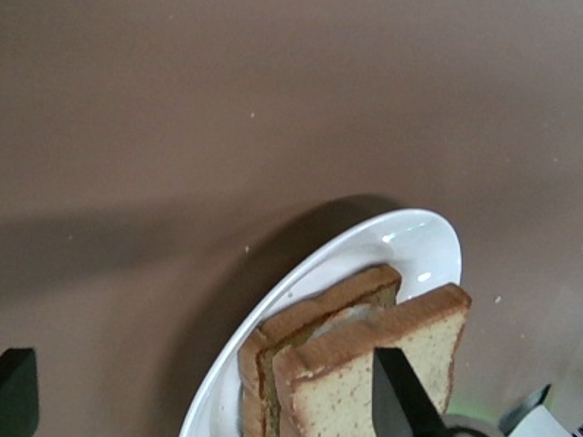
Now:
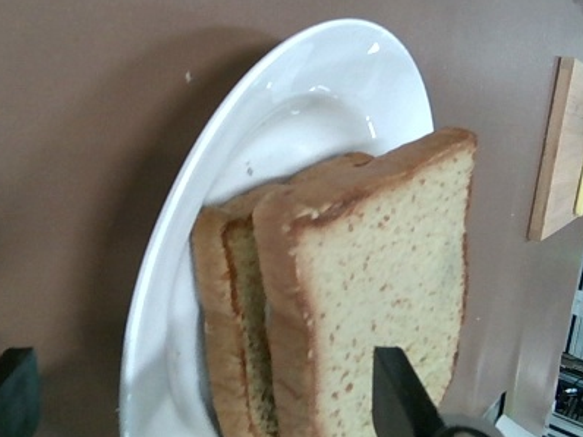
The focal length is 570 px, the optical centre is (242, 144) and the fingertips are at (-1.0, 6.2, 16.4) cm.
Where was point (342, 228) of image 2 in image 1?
[333, 377]
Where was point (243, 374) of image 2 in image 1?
[263, 431]
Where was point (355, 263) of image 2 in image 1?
[342, 393]
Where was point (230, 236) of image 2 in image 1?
[262, 356]
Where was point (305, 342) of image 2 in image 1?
out of view
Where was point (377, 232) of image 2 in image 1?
[364, 374]
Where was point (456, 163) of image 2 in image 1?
[446, 322]
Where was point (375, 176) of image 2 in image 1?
[367, 341]
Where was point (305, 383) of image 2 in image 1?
out of view
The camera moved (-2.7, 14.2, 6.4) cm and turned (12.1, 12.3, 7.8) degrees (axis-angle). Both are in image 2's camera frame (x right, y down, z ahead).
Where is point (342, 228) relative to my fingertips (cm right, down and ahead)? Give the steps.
In image 1: (333, 377)
Lens distortion: small
Without the rotation = (333, 377) rotated by (-12.1, -12.3, -7.8) degrees = (256, 519)
Shift in y = 519 - 228 = 291 px
Pixels from centre = 519 - 144 = 375 px
Depth = (focal length * move down - pixels from centre * move ahead) / shift = (570 * 14.2 - 375 * 6.4) / 291 = (8094 - 2400) / 291 = 5694 / 291 = 19.6 cm
Right of the camera = (x - centre x) * depth / focal length = (342 - 242) * 19.6 / 570 = 3.4 cm
Down from the camera = (y - centre y) * depth / focal length = (228 - 144) * 19.6 / 570 = 2.9 cm
Offset = (right, down, depth) - fingertips = (3.4, 2.9, 19.6) - (-1.0, 6.2, 16.4) = (4.4, -3.3, 3.2) cm
Would closing now pinch that exact spot? no
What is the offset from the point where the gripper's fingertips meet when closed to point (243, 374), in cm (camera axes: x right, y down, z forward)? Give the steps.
In image 1: (263, 431)
Lens distortion: small
Without the rotation = (263, 431) rotated by (-12.1, -12.3, -7.8) degrees = (188, 608)
Shift in y = 608 - 374 = 234 px
Pixels from centre = 608 - 144 = 464 px
Depth = (focal length * move down - pixels from centre * move ahead) / shift = (570 * 14.2 - 464 * 6.4) / 234 = (8094 - 2969.6) / 234 = 5124.4 / 234 = 21.9 cm
Right of the camera = (x - centre x) * depth / focal length = (243 - 242) * 21.9 / 570 = 0.0 cm
Down from the camera = (y - centre y) * depth / focal length = (374 - 144) * 21.9 / 570 = 8.8 cm
Offset = (right, down, depth) - fingertips = (0.0, 8.8, 21.9) - (-1.0, 6.2, 16.4) = (1.0, 2.6, 5.5) cm
Would closing now pinch that exact spot? no
